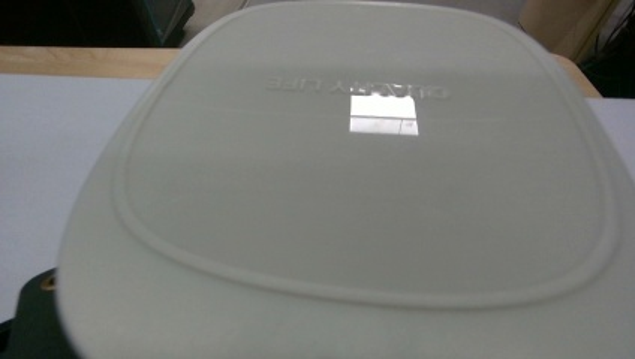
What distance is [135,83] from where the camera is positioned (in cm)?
26.6

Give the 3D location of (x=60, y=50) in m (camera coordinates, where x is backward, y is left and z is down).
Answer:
(-0.346, 0.274, -0.138)

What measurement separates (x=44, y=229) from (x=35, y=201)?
0.025 m

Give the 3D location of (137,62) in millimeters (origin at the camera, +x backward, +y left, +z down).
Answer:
(-326, 181, -118)

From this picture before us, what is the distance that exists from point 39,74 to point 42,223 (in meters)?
0.221

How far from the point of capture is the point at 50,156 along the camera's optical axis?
0.693 ft

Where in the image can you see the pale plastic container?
(360, 180)

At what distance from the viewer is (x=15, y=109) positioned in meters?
0.245

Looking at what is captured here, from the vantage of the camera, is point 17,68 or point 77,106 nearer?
point 77,106

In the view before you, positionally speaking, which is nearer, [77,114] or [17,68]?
[77,114]

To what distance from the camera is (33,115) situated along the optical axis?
24.0 cm

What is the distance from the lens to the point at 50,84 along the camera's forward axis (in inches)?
10.47

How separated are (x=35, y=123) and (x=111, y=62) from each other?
0.122 metres

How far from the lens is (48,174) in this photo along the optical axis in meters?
0.201

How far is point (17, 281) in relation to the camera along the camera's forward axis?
6.04 inches

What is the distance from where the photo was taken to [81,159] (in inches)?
8.23

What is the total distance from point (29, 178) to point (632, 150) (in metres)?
0.376
